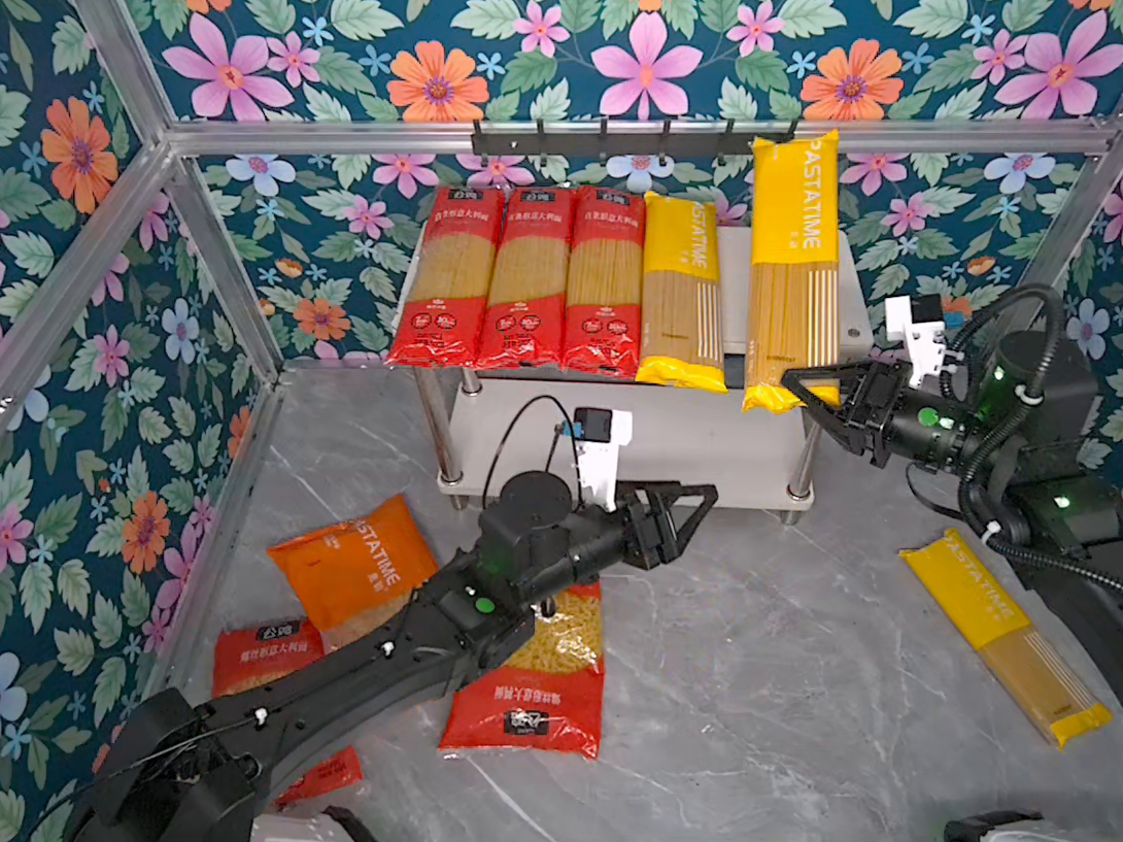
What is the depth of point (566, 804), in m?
0.828
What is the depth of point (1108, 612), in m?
0.480
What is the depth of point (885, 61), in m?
0.886
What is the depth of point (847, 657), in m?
0.933
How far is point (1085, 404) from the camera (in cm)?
51.4
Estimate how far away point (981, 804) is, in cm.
81.2
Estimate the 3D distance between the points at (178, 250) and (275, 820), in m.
0.777
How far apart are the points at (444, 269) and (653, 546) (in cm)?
37.7
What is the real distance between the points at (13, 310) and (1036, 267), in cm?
126.6
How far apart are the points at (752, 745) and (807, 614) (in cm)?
18.5
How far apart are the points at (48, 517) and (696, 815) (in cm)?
75.9
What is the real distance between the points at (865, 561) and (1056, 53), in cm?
65.3
